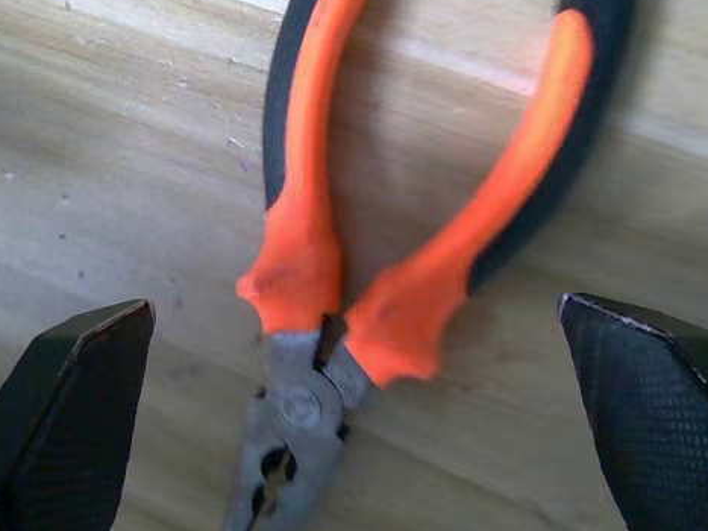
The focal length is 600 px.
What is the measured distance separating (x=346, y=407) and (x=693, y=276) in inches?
2.86

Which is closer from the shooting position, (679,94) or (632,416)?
(632,416)

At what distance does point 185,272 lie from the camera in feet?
0.462

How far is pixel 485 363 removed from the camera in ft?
0.419

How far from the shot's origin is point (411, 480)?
0.447 ft

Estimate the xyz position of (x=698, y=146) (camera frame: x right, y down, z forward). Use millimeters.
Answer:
(64, -22, 117)

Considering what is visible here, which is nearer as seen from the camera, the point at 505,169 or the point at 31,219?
the point at 505,169

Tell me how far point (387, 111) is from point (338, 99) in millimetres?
11

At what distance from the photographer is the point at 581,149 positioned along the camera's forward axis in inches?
4.53

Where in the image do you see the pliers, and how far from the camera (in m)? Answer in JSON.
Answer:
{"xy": [382, 284], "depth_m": 0.119}

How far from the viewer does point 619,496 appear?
0.285 ft

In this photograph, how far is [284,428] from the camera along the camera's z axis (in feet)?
0.427

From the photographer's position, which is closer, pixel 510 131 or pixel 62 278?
pixel 510 131

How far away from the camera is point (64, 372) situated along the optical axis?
0.067 m

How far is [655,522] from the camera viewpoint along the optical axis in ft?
0.258

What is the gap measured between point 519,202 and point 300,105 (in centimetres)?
4.6

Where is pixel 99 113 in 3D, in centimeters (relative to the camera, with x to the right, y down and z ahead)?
(-6.2, -3.7, 14.0)
